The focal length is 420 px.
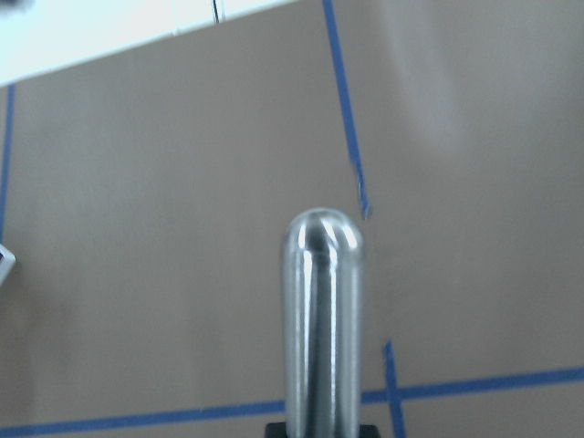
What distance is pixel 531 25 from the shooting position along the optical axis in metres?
0.39

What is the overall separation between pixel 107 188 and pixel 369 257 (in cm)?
28.8

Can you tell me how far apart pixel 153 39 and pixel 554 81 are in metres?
0.42

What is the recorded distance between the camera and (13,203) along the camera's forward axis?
48.3cm

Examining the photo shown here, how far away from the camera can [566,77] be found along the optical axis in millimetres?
375

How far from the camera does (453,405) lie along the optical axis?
1.082 feet

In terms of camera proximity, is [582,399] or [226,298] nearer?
[582,399]

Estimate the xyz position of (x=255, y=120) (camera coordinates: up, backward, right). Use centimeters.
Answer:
(10.4, -43.7, -3.9)

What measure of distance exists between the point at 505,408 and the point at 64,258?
434 mm

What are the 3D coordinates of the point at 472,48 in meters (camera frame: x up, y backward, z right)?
(0.164, -0.402, 0.171)

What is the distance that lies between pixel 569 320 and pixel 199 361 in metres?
0.31

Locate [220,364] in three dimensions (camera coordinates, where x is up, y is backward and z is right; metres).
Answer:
(-0.128, -0.380, -0.064)

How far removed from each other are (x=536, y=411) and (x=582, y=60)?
301 mm

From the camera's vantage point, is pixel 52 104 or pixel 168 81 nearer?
pixel 168 81

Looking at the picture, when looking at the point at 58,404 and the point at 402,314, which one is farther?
the point at 58,404

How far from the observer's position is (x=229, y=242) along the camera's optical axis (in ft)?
1.34

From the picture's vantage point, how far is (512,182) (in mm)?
363

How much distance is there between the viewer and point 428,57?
410 mm

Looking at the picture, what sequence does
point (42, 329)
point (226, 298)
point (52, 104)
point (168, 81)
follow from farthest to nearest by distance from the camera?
point (52, 104)
point (168, 81)
point (42, 329)
point (226, 298)

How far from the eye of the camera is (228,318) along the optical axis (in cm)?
38.9

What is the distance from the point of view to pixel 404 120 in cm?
40.0

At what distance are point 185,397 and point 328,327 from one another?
1.019ft

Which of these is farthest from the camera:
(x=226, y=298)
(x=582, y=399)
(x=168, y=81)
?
(x=168, y=81)
